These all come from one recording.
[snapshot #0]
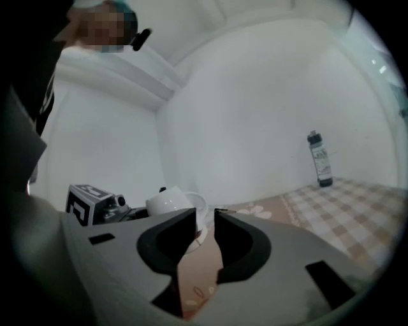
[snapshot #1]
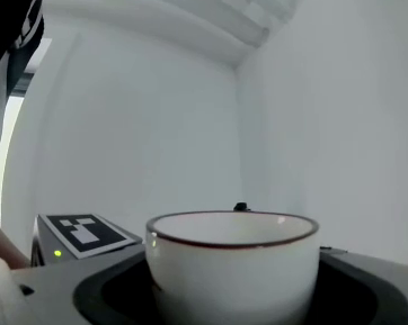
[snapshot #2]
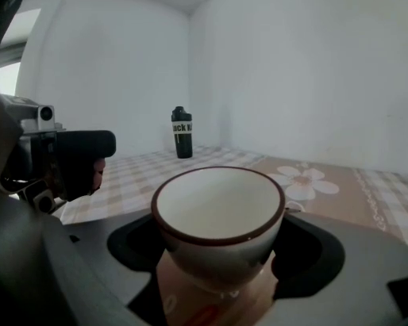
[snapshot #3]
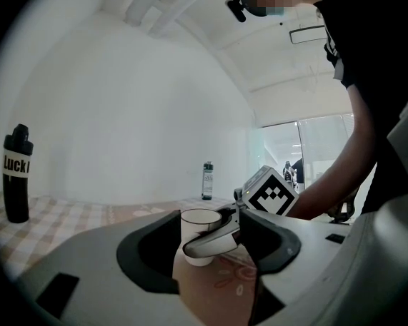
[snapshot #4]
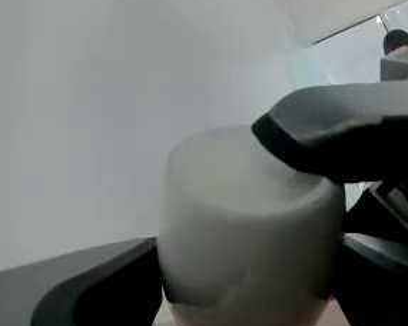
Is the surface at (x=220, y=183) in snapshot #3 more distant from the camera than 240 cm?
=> nope
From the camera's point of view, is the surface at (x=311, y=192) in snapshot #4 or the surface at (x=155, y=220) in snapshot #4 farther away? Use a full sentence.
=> Of the two, the surface at (x=155, y=220) in snapshot #4 and the surface at (x=311, y=192) in snapshot #4, the farther is the surface at (x=155, y=220) in snapshot #4.
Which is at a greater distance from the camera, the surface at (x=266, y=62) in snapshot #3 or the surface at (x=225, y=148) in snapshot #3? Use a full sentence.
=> Comparing how far the surface at (x=266, y=62) in snapshot #3 and the surface at (x=225, y=148) in snapshot #3 are from the camera, the farther is the surface at (x=266, y=62) in snapshot #3.
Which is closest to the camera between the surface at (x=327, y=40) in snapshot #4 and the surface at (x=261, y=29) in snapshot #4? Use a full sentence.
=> Between the surface at (x=261, y=29) in snapshot #4 and the surface at (x=327, y=40) in snapshot #4, the nearer to the camera turns out to be the surface at (x=261, y=29) in snapshot #4.
